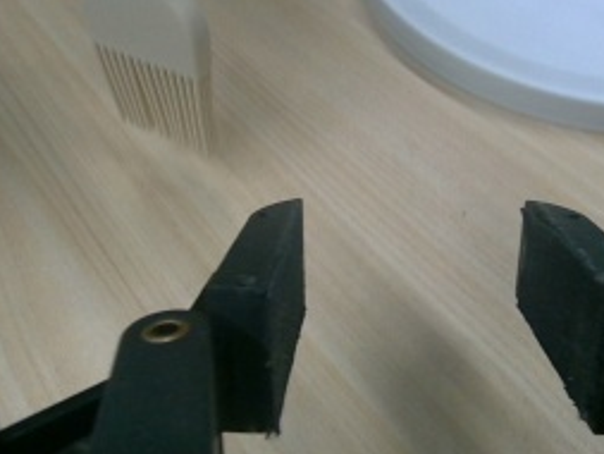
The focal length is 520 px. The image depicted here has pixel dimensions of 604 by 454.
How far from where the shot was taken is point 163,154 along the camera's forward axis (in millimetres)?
177

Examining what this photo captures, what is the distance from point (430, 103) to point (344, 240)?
0.056 metres

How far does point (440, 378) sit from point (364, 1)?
0.142m

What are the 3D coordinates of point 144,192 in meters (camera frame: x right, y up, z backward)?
(-0.049, 0.011, -0.171)

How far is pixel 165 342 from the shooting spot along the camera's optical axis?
0.068 metres

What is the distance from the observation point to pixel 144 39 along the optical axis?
0.152m

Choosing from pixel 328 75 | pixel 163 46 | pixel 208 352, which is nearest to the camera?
pixel 208 352

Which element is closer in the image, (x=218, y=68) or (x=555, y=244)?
(x=555, y=244)

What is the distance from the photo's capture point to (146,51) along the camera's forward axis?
0.506 ft

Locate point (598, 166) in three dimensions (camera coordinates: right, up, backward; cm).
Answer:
(8.8, 1.8, -14.3)

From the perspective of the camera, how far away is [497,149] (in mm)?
152

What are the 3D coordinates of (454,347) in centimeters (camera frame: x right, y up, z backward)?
(3.9, -3.0, -12.8)

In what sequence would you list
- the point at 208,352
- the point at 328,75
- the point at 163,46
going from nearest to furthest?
the point at 208,352, the point at 163,46, the point at 328,75

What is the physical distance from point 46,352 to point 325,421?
0.259 ft

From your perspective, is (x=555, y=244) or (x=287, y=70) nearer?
(x=555, y=244)

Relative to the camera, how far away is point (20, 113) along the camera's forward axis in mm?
198

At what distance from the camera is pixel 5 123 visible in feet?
0.646

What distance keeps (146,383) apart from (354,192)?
10.4 centimetres

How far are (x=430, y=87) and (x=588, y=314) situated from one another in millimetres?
117

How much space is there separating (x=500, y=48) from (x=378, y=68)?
1.63 inches

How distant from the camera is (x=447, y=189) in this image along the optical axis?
149mm

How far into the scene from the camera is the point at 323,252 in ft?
0.486

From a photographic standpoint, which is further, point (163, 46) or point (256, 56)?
point (256, 56)
